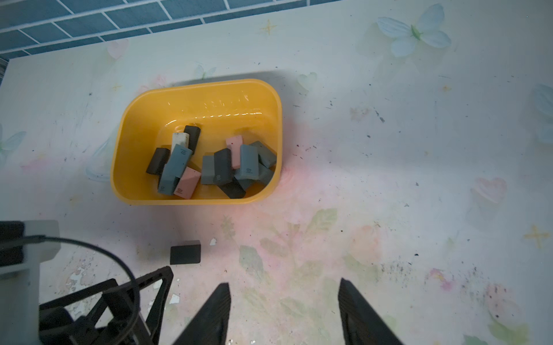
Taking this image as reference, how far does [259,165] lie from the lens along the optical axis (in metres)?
0.289

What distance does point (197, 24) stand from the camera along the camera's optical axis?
0.411m

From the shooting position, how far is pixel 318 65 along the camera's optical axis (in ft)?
1.111

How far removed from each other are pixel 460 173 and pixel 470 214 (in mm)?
52

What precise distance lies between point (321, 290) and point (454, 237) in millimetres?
184

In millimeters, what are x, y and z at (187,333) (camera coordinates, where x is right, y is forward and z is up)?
(-30, 64, -48)

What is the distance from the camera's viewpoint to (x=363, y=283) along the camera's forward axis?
10.09 inches

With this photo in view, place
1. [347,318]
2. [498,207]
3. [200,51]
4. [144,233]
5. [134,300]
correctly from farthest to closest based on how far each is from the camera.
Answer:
[200,51] → [144,233] → [498,207] → [134,300] → [347,318]

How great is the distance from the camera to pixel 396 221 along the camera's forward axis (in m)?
0.267

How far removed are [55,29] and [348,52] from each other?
625mm

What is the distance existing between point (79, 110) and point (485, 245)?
73.2 centimetres

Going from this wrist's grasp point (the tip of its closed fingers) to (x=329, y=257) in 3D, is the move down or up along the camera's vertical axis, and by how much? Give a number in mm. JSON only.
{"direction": "down", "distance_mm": 52}

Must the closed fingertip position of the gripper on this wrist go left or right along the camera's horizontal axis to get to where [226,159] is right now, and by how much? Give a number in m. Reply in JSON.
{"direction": "left", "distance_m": 0.073}

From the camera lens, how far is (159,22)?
1.340ft

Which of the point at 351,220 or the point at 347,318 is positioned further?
the point at 351,220

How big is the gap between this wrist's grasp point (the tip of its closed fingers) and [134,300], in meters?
0.137

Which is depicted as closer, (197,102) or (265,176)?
(265,176)

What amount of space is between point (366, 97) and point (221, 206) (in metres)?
0.285

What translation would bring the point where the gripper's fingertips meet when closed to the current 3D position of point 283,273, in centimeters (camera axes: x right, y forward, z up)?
(0.6, 17.9, -7.4)

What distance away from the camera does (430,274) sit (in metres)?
0.247

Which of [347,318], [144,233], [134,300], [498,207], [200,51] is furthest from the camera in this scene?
[200,51]

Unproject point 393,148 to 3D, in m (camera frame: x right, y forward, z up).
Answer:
(0.170, 0.289, 0.042)

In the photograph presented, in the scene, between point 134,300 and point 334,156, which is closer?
point 134,300

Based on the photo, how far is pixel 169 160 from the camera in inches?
11.89

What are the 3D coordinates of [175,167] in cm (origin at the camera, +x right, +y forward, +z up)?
(-15.9, 30.1, 1.5)

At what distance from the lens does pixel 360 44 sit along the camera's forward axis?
1.098 feet

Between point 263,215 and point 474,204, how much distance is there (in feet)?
0.936
